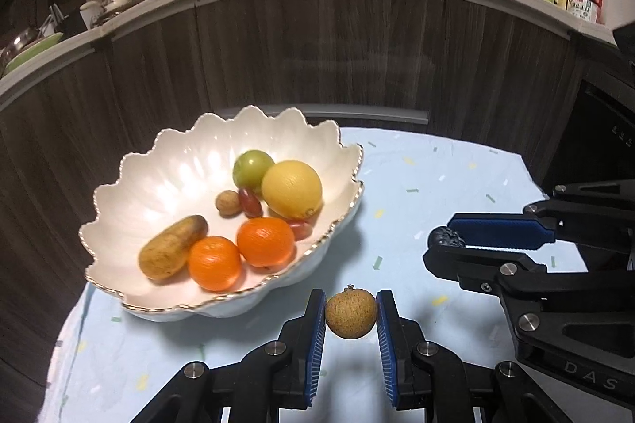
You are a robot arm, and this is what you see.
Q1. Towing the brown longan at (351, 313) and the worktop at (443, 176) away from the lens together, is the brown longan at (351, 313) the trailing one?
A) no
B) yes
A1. B

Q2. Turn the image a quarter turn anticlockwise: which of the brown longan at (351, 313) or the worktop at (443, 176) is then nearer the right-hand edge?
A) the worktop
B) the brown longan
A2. B

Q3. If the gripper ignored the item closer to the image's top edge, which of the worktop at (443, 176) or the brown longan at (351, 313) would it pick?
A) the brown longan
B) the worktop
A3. A

